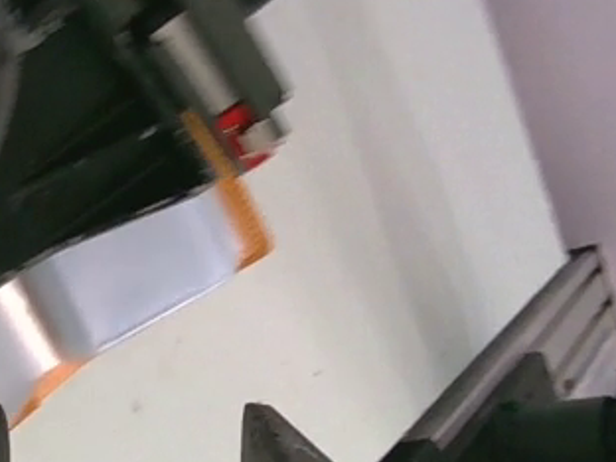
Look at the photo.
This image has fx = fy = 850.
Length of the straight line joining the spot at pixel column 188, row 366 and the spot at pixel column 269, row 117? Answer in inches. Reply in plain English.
A straight line from the spot at pixel column 188, row 366 to the spot at pixel column 269, row 117 would be 5.4 inches long.

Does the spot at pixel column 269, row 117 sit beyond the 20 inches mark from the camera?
no

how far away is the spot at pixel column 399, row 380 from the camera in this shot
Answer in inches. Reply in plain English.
The photo places the spot at pixel column 399, row 380 at a depth of 17.9 inches.

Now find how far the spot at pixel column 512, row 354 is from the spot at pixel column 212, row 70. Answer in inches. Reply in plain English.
The distance separating the spot at pixel column 212, row 70 and the spot at pixel column 512, row 354 is roughly 16.8 inches.

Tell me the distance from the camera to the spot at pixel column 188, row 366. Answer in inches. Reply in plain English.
The camera is separated from the spot at pixel column 188, row 366 by 12.6 inches.

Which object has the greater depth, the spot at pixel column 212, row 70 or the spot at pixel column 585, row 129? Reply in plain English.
Between the spot at pixel column 212, row 70 and the spot at pixel column 585, row 129, the object deeper in the scene is the spot at pixel column 585, row 129.

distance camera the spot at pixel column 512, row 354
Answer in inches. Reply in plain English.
The spot at pixel column 512, row 354 lies at roughly 22.9 inches from the camera.

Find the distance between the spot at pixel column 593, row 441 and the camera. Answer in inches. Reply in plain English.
The spot at pixel column 593, row 441 appears at a camera distance of 18.5 inches.

